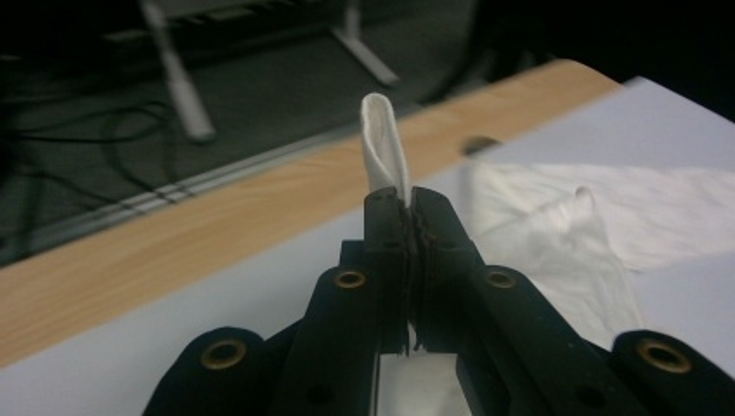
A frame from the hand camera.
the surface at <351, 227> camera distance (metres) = 0.29
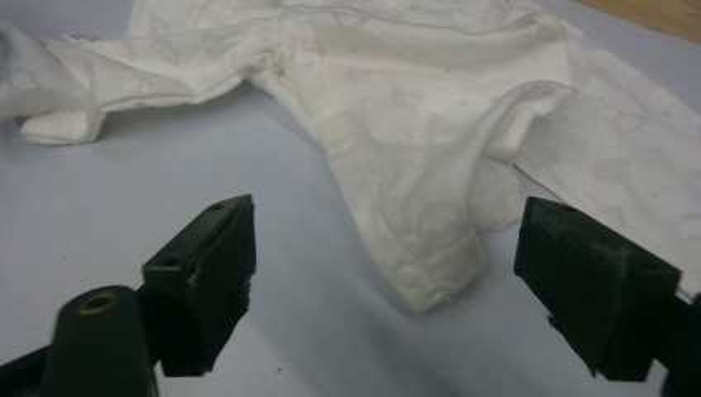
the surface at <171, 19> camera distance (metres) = 0.26
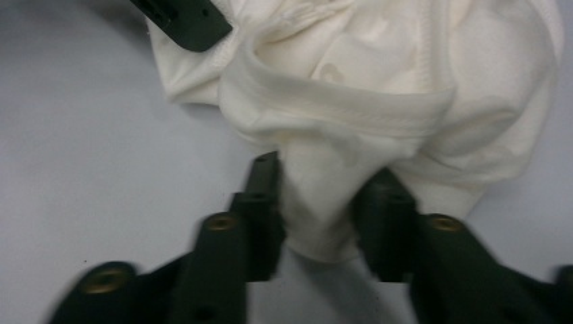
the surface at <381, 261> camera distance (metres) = 0.07
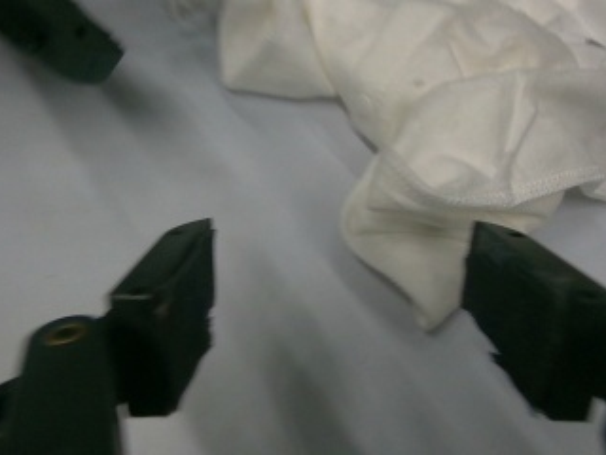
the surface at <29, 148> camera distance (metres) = 0.16
